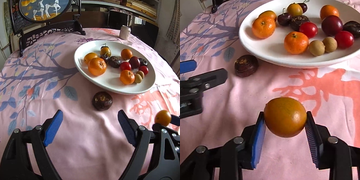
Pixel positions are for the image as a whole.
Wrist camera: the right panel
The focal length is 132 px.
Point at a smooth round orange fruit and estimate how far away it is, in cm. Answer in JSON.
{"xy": [285, 117], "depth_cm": 10.2}
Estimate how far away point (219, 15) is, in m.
0.40
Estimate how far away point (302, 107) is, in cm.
11.1
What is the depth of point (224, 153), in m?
0.06
